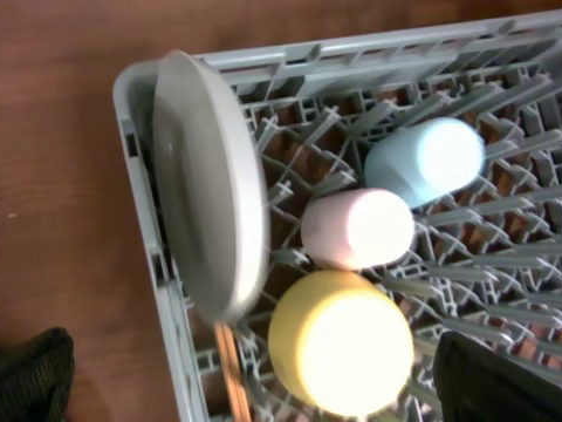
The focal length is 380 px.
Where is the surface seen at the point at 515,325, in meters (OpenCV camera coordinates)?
(0.246, 0.120, 0.417)

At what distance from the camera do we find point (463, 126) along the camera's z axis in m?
0.311

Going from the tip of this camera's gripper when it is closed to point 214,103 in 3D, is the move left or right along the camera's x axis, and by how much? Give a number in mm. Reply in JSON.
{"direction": "left", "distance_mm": 27}

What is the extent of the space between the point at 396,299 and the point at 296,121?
0.211 meters

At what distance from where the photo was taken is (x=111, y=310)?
0.345 meters

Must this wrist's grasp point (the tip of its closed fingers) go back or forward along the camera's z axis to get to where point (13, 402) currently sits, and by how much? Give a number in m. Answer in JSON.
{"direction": "back", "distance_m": 0.025}

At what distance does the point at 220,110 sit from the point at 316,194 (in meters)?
0.199

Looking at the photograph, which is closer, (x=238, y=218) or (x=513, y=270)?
(x=238, y=218)

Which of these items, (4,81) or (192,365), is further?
(4,81)

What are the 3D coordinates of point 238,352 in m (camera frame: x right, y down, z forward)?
(-0.040, 0.132, 0.353)

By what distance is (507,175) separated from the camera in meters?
0.454

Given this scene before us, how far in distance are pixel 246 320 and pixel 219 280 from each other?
138mm

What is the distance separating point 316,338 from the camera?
0.286 metres

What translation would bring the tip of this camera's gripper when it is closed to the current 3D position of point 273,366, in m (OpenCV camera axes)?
(0.000, 0.111, 0.263)

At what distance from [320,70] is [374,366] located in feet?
0.829

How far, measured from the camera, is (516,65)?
0.462 meters

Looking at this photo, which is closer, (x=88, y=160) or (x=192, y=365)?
(x=192, y=365)

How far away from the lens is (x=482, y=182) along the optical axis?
0.422 meters

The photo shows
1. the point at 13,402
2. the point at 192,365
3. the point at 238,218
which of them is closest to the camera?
the point at 13,402

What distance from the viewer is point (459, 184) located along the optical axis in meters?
0.309

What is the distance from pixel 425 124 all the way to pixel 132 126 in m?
0.228

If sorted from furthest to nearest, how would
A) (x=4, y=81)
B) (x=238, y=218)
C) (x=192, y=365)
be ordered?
1. (x=4, y=81)
2. (x=192, y=365)
3. (x=238, y=218)

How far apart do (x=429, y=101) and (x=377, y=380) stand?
0.244m

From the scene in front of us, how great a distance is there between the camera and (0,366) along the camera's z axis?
67mm

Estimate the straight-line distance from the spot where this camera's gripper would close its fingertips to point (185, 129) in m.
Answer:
0.172

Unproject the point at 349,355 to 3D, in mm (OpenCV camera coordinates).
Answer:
(51, 109, 290)

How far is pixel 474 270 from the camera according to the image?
349 mm
